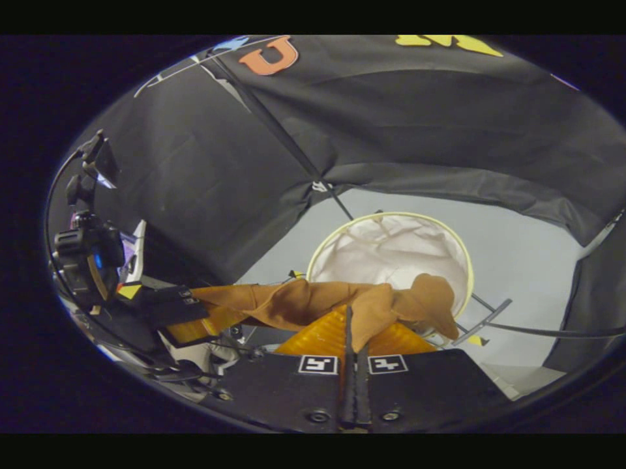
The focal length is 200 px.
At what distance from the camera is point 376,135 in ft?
2.365

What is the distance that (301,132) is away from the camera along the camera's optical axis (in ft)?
2.460

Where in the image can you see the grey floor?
(521, 260)

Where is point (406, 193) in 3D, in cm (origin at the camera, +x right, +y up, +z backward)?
(50.3, 26.7, -98.3)

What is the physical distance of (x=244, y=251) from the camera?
1.416m

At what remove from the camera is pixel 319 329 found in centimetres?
10.9

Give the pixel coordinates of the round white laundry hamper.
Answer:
(392,251)

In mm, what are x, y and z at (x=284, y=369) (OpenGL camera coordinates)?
(-16, -63, -63)

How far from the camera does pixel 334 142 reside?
2.660 ft

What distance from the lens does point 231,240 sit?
1.304 meters

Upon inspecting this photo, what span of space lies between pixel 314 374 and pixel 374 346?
44mm

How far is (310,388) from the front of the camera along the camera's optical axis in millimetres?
50

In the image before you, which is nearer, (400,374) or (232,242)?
(400,374)

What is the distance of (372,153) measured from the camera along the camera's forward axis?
0.850 meters

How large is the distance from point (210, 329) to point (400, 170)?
3.501 ft

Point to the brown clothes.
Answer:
(326, 303)

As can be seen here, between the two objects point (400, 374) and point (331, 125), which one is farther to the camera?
point (331, 125)

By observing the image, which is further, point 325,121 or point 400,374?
point 325,121

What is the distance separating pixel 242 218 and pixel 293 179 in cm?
47.2

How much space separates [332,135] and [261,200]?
26.50 inches
